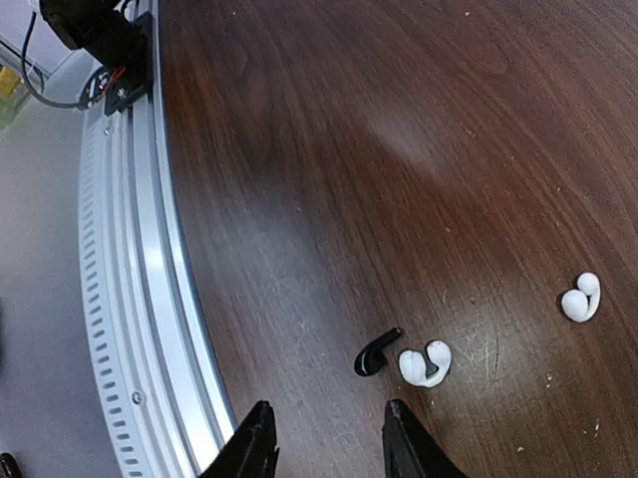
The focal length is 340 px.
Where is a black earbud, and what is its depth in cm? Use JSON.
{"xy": [377, 353], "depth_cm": 17.9}
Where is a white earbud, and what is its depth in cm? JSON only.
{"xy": [411, 367], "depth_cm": 16.6}
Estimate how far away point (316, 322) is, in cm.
19.4
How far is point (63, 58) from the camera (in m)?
0.444
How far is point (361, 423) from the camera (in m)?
0.170
